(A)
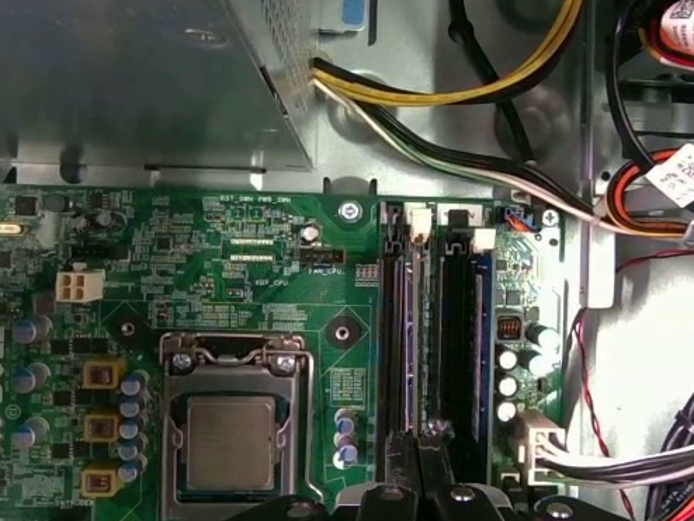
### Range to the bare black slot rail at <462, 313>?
around 18.7 cm

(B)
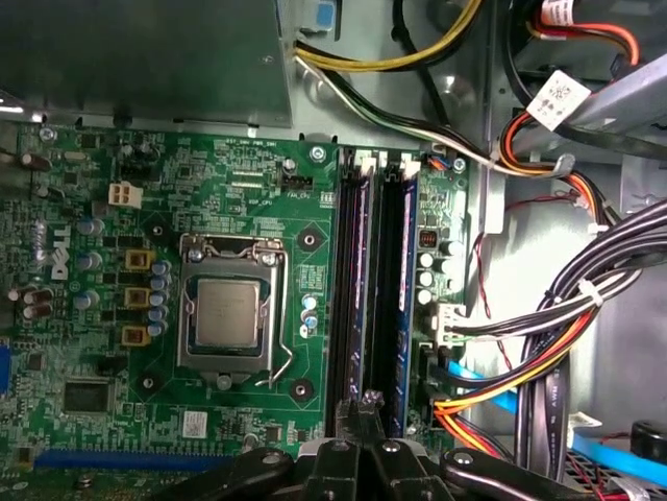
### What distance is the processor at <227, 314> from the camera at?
around 19.9 cm

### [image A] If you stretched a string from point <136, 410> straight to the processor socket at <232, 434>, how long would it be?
around 3.3 cm

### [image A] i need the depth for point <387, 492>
around 10.4 cm

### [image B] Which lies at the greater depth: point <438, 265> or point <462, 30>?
point <438, 265>

